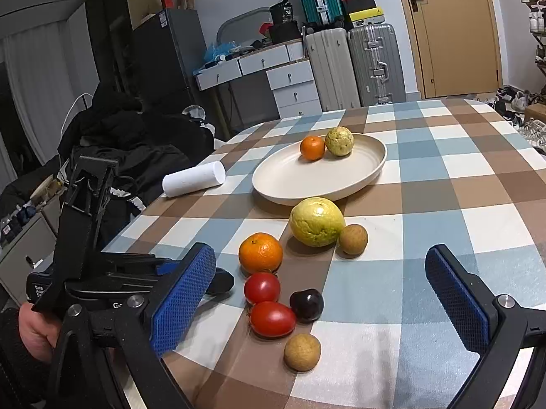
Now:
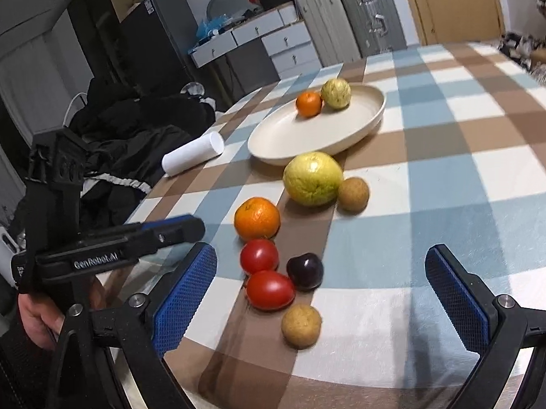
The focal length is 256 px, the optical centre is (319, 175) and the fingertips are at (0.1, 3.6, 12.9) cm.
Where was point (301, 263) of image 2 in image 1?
[304, 298]
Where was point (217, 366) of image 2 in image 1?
[215, 385]
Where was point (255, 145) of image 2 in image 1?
[259, 181]
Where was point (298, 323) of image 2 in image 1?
[302, 350]
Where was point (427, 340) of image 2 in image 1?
[414, 369]
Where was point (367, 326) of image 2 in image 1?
[361, 356]
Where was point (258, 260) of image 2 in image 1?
[263, 291]
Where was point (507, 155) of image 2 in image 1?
[493, 211]
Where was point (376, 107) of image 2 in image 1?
[377, 159]
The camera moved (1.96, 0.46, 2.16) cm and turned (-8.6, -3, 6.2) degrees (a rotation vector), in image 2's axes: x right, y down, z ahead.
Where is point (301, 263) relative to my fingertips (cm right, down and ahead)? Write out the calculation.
Match in image 1: (304, 298)
Lens distortion: small
Without the rotation = (304, 298) rotated by (8.6, 3, -6.2) degrees = (328, 254)
Shift in x = 328 - 301 = 27 px
Pixels from centre = 328 - 319 = 9 px
Depth = (focal length * move right - pixels from centre * move ahead) / shift = (256 * 1.96 - 9 * 2.16) / 27 = (501.76 - 19.44) / 27 = 482.32 / 27 = 17.9 cm
Right of the camera ≈ -1.3 cm
Down from the camera ≈ 6.4 cm
From the fingertips = (right, down, depth) - fingertips = (-1.3, 6.4, 17.9) - (0.1, 3.6, 12.9) = (-1.4, 2.8, 5.0) cm
Between the fingers? no
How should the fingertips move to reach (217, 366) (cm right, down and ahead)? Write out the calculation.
Match in image 1: (215, 385)
Lens distortion: too large to triangulate
Depth ≈ 13.8 cm
Right of the camera ≈ -7.6 cm
Down from the camera ≈ 14.1 cm
From the fingertips = (right, down, depth) - fingertips = (-7.6, 14.1, 13.8) - (0.1, 3.6, 12.9) = (-7.7, 10.5, 0.9) cm
Between the fingers? no
